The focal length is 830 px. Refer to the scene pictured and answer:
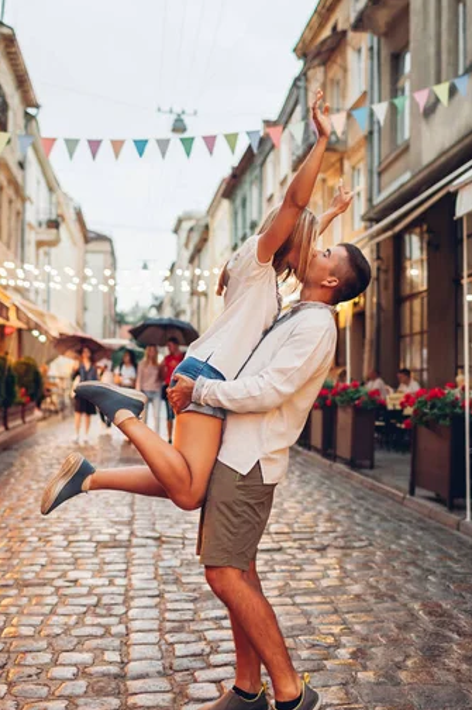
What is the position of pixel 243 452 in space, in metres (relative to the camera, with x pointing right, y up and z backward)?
(0.02, -0.33, -2.84)

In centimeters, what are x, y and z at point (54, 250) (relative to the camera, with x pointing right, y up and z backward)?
(-1134, 655, -5191)

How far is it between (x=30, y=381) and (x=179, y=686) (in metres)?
17.1

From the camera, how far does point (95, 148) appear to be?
38.4 ft

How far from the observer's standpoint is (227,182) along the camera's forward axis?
43031 millimetres

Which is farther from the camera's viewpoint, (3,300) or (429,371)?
(429,371)

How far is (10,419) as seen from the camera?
16359 mm

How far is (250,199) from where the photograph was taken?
1537 inches

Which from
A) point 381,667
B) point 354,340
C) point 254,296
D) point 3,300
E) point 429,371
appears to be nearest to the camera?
point 254,296

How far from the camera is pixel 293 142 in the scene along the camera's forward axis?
26043 mm

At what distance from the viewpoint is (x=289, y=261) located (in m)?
3.04

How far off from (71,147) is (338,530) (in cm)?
707

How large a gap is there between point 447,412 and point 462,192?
2035mm

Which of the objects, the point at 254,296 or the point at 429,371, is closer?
the point at 254,296

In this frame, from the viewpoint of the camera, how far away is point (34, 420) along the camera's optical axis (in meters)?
19.1

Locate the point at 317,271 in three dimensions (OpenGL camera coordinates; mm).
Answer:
(302, 309, -3066)

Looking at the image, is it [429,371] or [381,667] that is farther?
[429,371]

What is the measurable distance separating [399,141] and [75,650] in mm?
15444

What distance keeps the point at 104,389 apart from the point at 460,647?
7.05ft

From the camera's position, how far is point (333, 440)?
12.7m

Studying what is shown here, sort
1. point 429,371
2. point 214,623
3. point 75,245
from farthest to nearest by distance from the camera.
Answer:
point 75,245 > point 429,371 > point 214,623

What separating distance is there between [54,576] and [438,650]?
2.52m

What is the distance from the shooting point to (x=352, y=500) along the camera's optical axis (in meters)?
8.89
